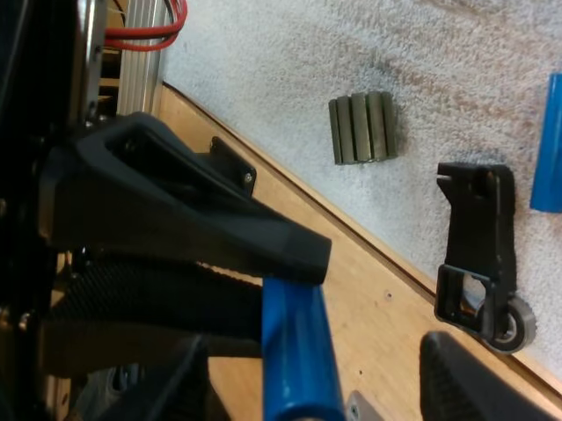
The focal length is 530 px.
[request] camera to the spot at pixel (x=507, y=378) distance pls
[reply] 297 millimetres
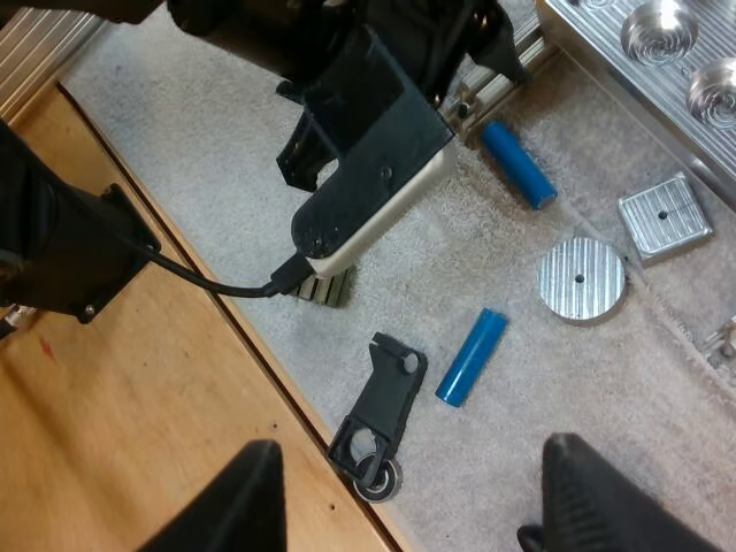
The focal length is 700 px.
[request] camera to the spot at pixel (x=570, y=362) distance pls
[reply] 432 millimetres
